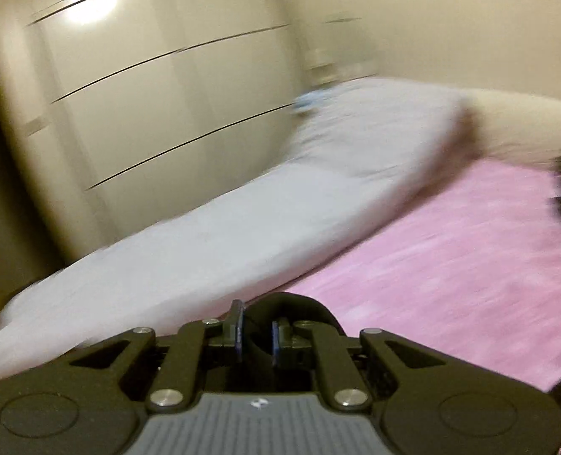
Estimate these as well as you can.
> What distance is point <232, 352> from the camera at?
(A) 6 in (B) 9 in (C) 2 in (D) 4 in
(D)
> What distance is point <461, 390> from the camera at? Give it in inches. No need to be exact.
2 in
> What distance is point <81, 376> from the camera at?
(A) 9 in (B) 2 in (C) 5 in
(B)
